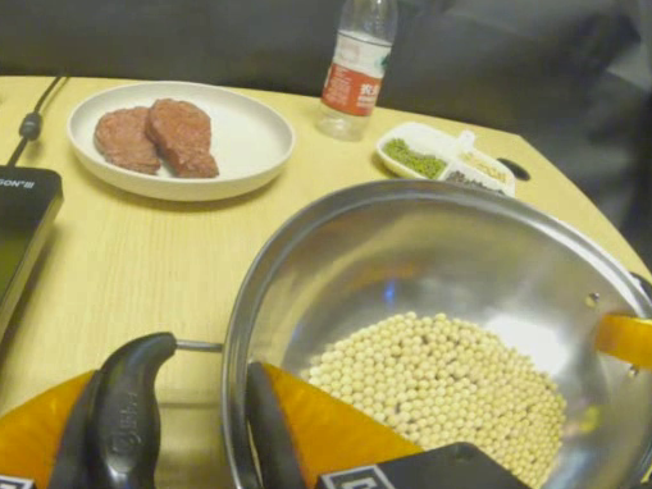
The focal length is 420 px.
Depth estimate for the pot at (438, 279), please.
[1] 127 mm
[2] 275 mm
[3] 58 mm
=> 2
In three-dimensional space, how far apart are the pot at (438, 279) and point (387, 250)?
[1] 31 mm
[2] 53 mm
=> 2
Point (256, 480) — depth?
[1] 49 mm
[2] 26 mm
[3] 13 mm
[4] 95 mm
=> 4
At what distance from the camera does point (35, 356) appear?
[1] 120 mm
[2] 175 mm
=> 2
Find the real distance, not the image one, between point (35, 356) and point (305, 188).
[1] 1001 mm
[2] 274 mm
[3] 524 mm
=> 2
